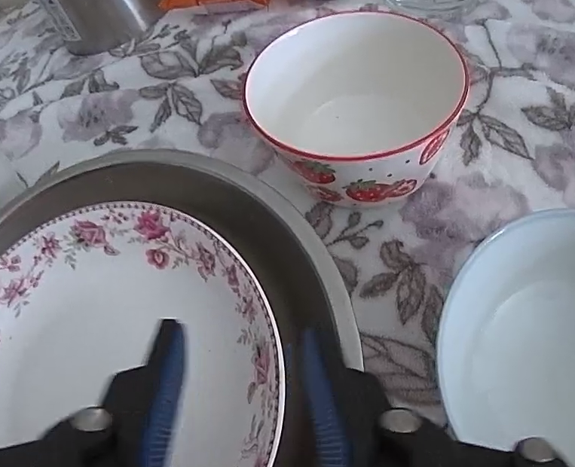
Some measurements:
Tell me the distance from the viewpoint to the pale blue bowl at <571, 358>.
[A] 174 mm
[B] 336 mm
[A]
The point at <241, 451> is how far from the camera?
[A] 159 mm
[B] 84 mm
[A]
In this picture, how far from the camera is the point at <87, 388>?
[A] 95 mm
[B] 198 mm
[B]
how much deeper in the frame is the point at <89, 83> than the point at <126, 285>
[A] 69 mm
[B] 147 mm
[C] 101 mm
[D] 48 mm
[B]
Is the distance from the camera to the strawberry bowl at <355, 106> smaller than the distance from the camera to the point at <201, 438>?
[A] Yes
[B] No
[B]
